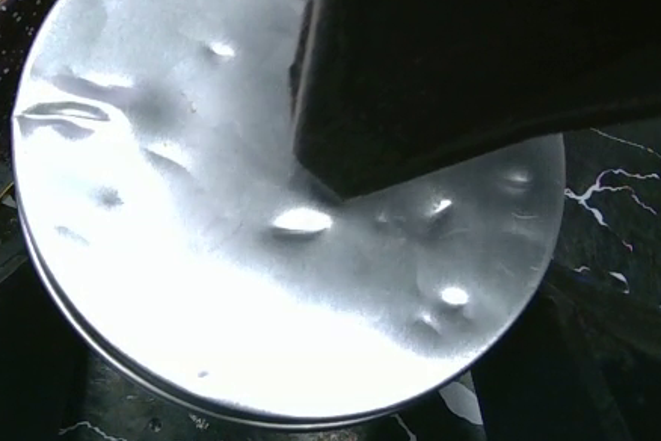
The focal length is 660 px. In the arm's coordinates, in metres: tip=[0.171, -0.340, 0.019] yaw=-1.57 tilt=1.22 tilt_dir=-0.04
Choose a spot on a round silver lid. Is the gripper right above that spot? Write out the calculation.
Round silver lid: at (292, 305)
Going straight down, the gripper lands at: (272, 227)
Gap right in the picture ≈ -0.004 m
Gap up in the picture ≈ -0.024 m
Picture right, in the arm's axes = (cos(yaw), sin(yaw)) = (cos(-1.57), sin(-1.57)) = (0.001, -1.000)
Picture up, in the arm's axes = (-sin(yaw), cos(yaw)) = (1.000, 0.001)
Move = gap right · picture right + gap up · picture up = -0.004 · (0.001, -1.000) + (-0.024) · (1.000, 0.001) = (-0.024, 0.004) m
New position = tip + move = (0.171, -0.340) + (-0.024, 0.004) = (0.147, -0.336) m
Length of the move = √((-0.024)² + 0.004²) = 0.024 m
Lined up (within 0.02 m)? 0.024 ≥ 0.02, so no
